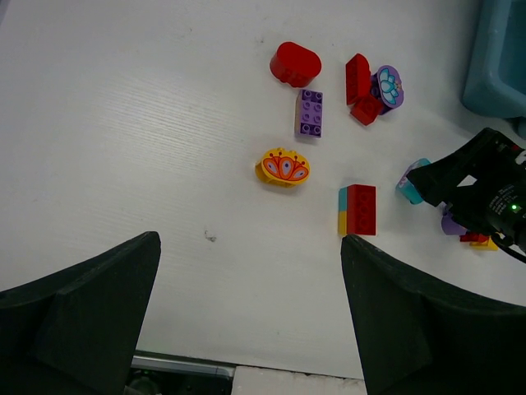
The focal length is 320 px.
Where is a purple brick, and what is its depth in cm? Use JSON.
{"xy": [307, 125], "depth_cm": 41.4}
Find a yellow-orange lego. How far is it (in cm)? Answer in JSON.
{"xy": [282, 168], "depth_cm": 38.8}
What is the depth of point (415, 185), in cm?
40.5
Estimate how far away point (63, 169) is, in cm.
35.2
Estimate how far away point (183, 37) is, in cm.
40.4
